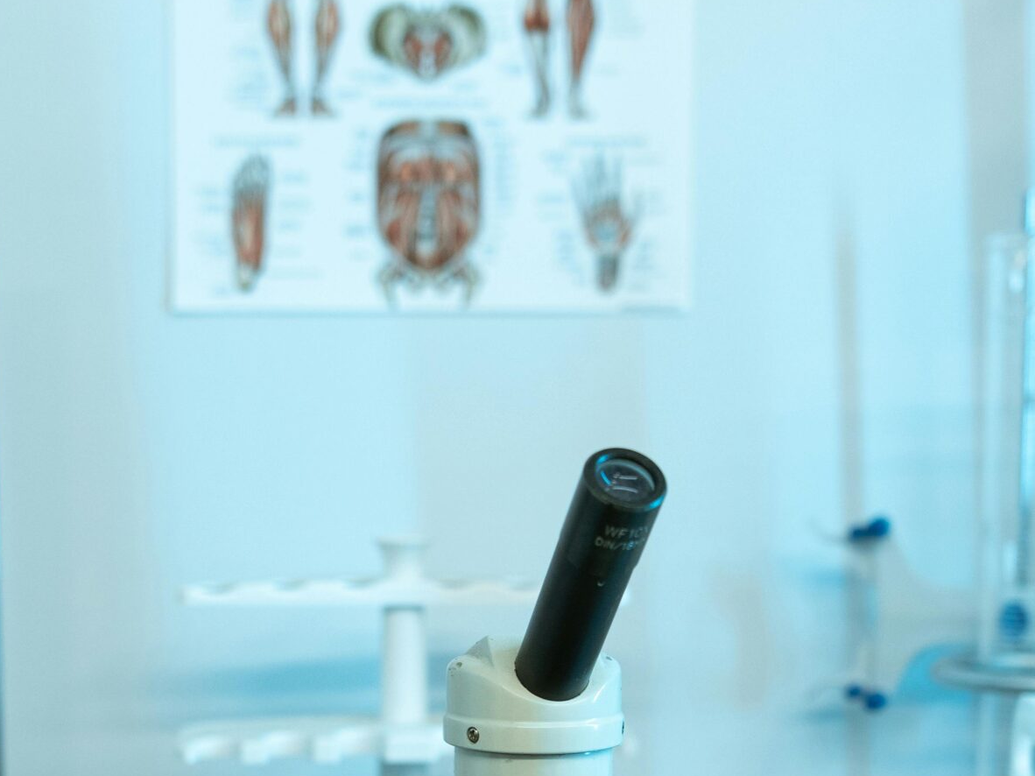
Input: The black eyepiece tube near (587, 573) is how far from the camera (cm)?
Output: 80.7
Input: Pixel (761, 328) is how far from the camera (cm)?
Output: 126.4
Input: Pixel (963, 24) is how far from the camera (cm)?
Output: 125.0
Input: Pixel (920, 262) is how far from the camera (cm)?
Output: 126.2
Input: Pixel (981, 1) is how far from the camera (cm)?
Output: 124.9
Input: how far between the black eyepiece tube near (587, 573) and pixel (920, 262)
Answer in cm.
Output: 52.2
